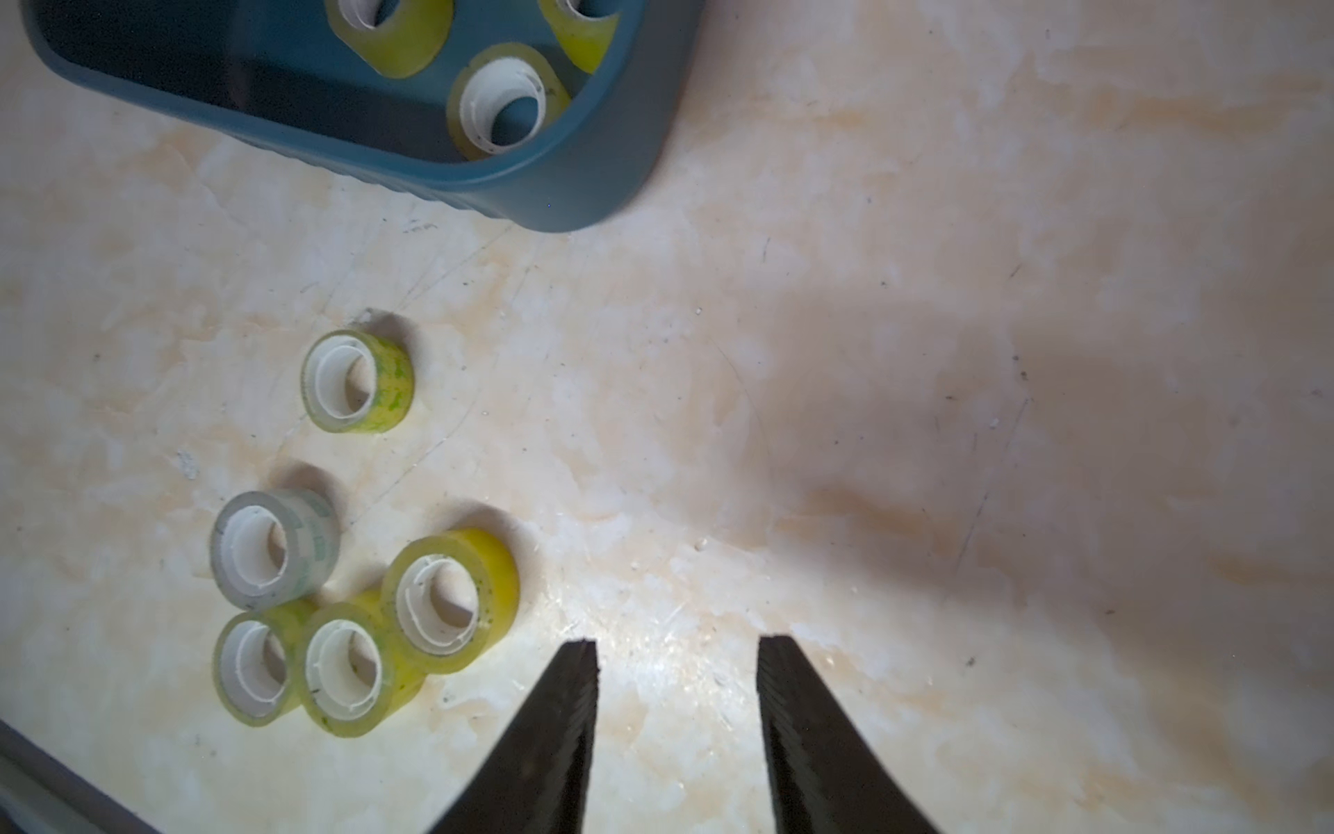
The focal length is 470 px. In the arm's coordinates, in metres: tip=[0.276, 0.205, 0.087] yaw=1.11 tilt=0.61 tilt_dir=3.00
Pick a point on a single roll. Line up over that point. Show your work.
Single roll: pixel (358, 381)
Where the gripper would land: (715, 586)
Offset right in the picture ≈ -0.160 m
Offset up in the picture ≈ 0.077 m
Picture right, in the arm's axes = (cos(yaw), sin(yaw)) = (cos(1.11), sin(1.11)) = (0.445, 0.896)
Picture up, in the arm's axes = (-sin(yaw), cos(yaw)) = (-0.896, 0.445)
Move = offset right * picture right + offset up * picture up = -0.160 * (0.445, 0.896) + 0.077 * (-0.896, 0.445) = (-0.140, -0.109) m
New position = tip + move = (0.276, 0.205) + (-0.140, -0.109) = (0.136, 0.096) m
Length of the move = sqrt((-0.140)^2 + (-0.109)^2) = 0.177 m
Lined up before the move (within 0.02 m)? 0.177 >= 0.02, so no
